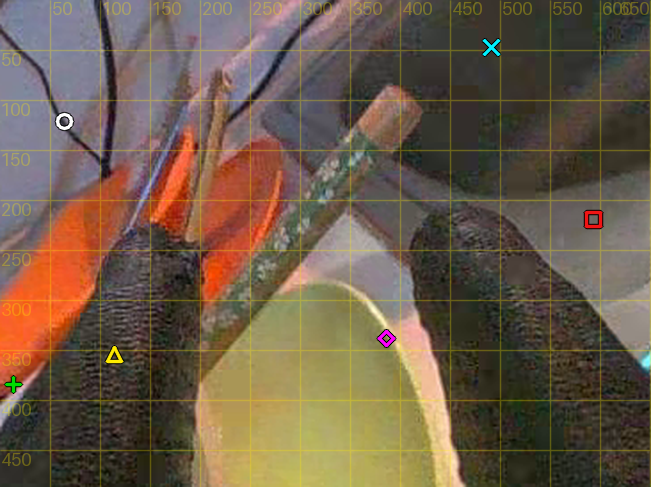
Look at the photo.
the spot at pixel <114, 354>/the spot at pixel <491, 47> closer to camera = The spot at pixel <114, 354>.
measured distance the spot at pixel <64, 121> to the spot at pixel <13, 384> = 27.0 cm.
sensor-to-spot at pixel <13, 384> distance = 32.6 cm.
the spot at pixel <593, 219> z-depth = 22.3 cm.
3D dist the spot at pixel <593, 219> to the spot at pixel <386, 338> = 7.3 cm.
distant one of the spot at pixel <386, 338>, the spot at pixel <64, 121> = The spot at pixel <64, 121>.
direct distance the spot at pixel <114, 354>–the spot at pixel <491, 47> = 49.5 cm.
